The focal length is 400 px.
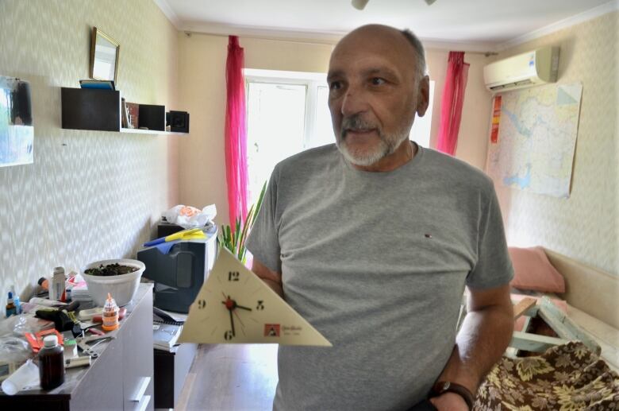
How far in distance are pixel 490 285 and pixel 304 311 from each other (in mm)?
439

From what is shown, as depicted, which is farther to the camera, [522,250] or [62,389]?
[522,250]

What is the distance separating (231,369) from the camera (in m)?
2.93

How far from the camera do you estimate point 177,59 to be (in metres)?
3.93

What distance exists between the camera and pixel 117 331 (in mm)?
1402

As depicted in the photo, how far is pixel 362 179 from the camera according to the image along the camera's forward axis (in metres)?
0.94

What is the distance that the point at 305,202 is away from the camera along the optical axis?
0.98 m

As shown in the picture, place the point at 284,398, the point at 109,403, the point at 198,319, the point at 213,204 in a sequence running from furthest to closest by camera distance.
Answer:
the point at 213,204 > the point at 109,403 > the point at 284,398 > the point at 198,319

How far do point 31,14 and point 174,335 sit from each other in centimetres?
176

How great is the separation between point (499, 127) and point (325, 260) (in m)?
4.03

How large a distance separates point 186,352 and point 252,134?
2.55 m

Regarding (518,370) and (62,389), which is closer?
(62,389)

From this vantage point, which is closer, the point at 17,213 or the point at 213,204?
the point at 17,213

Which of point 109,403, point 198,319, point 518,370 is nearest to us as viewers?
point 198,319

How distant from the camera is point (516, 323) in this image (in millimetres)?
2695

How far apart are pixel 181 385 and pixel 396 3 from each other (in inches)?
121

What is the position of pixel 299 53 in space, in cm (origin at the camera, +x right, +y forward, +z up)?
(-10, 409, 154)

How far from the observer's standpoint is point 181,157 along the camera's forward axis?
413 cm

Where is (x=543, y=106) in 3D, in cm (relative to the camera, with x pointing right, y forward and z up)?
(211, 364, 90)

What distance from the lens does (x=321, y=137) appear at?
14.9 feet

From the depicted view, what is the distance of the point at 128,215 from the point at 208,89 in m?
1.95

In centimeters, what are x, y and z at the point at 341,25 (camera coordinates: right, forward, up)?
(30, 379, 169)

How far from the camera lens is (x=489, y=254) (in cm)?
93
